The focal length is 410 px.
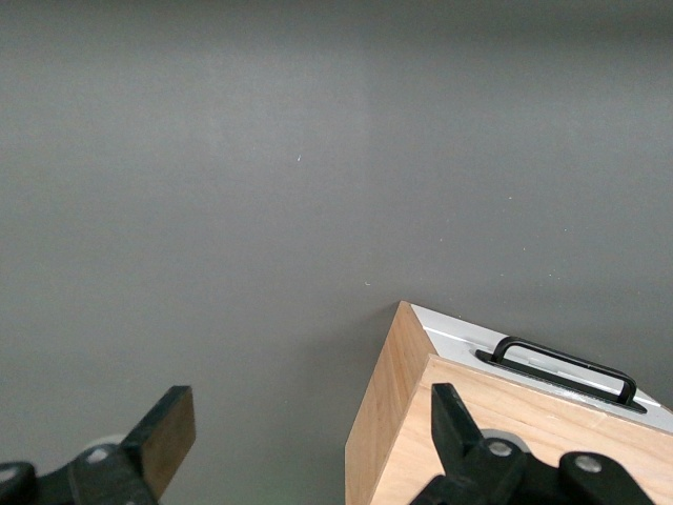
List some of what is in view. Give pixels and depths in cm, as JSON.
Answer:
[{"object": "box", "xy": [421, 422], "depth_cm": 41.5}, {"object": "handle", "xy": [568, 368], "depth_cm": 50.8}]

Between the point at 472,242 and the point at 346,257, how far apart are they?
7.28 inches

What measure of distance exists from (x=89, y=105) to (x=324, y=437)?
1.967 ft

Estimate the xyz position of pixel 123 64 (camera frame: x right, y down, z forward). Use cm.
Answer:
(-29.6, -26.4, 55.4)

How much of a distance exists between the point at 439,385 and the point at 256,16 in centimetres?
56.2

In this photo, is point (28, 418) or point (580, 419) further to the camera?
point (28, 418)

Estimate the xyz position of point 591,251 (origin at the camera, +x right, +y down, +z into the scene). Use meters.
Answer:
(0.369, -0.007, 0.593)

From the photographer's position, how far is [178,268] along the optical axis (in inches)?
23.67

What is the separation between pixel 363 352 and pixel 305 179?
0.897 feet

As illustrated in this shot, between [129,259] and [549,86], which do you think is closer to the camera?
[549,86]

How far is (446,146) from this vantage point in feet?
1.870

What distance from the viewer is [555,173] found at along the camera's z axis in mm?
575

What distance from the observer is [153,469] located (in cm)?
11.9

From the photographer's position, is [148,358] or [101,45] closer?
[101,45]

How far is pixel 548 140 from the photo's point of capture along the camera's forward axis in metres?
0.567

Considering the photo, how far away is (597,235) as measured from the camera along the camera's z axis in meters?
0.589

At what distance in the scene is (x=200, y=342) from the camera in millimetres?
621

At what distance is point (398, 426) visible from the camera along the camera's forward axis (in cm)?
42.6
